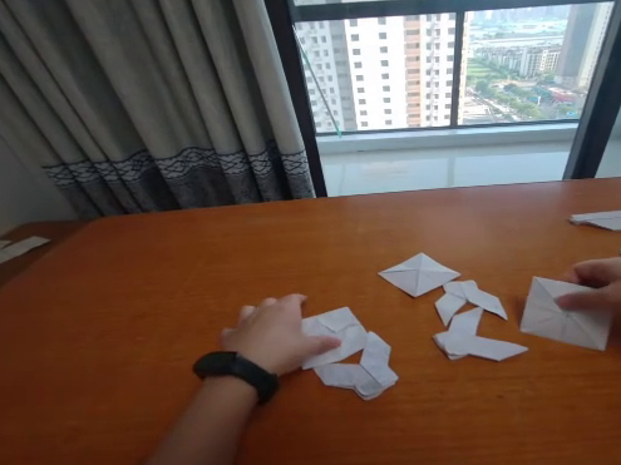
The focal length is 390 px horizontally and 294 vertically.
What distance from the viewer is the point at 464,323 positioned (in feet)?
1.28

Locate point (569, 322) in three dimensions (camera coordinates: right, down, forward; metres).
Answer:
(0.246, 0.113, 0.342)

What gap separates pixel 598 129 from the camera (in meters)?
1.10

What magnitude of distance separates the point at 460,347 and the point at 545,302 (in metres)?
0.10

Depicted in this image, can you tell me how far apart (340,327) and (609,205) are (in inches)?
18.32

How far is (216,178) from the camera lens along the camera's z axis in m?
1.24

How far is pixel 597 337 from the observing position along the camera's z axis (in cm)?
33.2

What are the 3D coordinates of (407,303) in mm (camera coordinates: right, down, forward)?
(111, 104, 434)

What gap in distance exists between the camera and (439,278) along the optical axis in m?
0.45

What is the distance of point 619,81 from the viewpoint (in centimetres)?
97.0

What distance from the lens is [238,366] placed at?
0.30 m

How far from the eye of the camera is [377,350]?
1.255ft

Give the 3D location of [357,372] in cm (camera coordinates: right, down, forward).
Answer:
(4.6, 16.7, 36.5)

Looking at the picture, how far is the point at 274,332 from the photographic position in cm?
34.1

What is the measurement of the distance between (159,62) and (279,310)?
0.90 m
